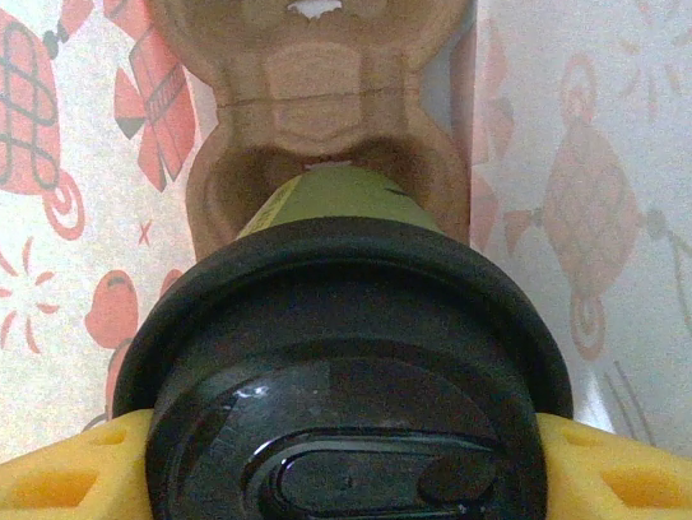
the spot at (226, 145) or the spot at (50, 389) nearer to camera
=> That's the spot at (50, 389).
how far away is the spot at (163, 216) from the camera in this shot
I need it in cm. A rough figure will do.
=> It's about 16 cm away.
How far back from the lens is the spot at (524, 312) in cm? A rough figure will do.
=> Roughly 8 cm from the viewpoint.
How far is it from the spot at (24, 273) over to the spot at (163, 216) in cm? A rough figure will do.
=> Roughly 7 cm in a straight line.
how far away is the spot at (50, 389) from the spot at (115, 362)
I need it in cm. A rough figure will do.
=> The distance is about 3 cm.
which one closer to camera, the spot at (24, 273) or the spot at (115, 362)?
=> The closer one is the spot at (24, 273).
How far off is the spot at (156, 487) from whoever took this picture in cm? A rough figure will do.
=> Depth: 8 cm.
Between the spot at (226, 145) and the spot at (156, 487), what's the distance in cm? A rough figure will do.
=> Estimated: 13 cm.
